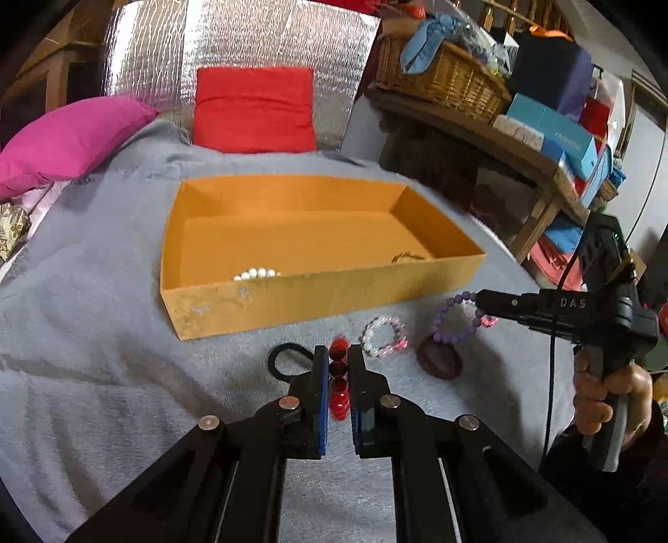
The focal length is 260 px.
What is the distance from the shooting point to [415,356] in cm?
23.1

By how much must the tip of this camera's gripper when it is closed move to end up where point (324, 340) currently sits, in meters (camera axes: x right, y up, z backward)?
(-0.009, -0.013, -0.094)

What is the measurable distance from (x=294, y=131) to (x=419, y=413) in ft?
2.69

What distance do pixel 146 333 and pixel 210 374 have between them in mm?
76

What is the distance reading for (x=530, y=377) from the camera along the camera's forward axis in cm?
24.5

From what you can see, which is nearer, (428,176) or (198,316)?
(198,316)

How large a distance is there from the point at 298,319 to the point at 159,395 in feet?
0.46

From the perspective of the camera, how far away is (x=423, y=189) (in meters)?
0.62

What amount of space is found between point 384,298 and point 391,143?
40.78 inches

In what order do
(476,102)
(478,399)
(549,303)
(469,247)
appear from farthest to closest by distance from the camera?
(476,102) > (469,247) > (478,399) > (549,303)

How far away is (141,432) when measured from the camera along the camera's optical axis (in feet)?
0.41

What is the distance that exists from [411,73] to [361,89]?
1.272 feet

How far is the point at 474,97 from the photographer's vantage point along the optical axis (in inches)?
20.67

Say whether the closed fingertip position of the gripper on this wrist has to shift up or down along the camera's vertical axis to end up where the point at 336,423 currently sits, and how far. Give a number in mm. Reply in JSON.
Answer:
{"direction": "down", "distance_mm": 68}

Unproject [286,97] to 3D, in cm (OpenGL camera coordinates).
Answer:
(-15.4, 61.5, -65.4)

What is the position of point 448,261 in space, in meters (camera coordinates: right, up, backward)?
(0.125, 0.028, -0.261)

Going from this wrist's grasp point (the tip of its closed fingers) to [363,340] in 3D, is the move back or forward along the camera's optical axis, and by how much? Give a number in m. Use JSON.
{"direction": "forward", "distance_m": 0.099}

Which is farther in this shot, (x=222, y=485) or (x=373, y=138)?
(x=373, y=138)

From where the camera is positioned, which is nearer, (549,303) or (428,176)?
(549,303)

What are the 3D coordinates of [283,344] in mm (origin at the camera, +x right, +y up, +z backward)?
(-43, -49, -211)

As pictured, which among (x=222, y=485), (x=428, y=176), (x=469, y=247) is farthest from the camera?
(x=428, y=176)

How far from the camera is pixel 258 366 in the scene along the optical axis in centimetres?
19.3

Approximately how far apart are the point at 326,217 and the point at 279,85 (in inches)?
25.10

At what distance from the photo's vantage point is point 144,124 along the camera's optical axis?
37.2cm

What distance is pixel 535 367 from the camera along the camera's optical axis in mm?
260

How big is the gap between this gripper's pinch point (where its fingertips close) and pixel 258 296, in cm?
8.6

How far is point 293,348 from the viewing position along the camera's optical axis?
211mm
